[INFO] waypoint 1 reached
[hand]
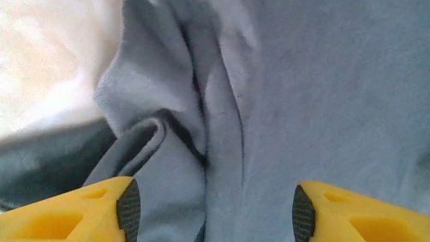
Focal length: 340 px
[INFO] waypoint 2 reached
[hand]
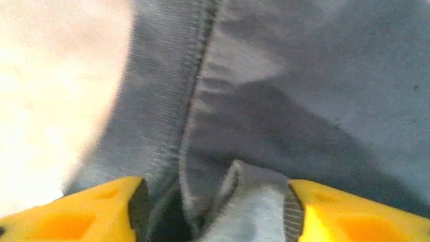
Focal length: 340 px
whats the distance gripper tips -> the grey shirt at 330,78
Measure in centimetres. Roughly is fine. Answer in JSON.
{"result_cm": 6}

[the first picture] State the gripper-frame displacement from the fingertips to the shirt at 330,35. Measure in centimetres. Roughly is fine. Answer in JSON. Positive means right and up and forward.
{"right_cm": 7, "up_cm": 0, "forward_cm": 13}

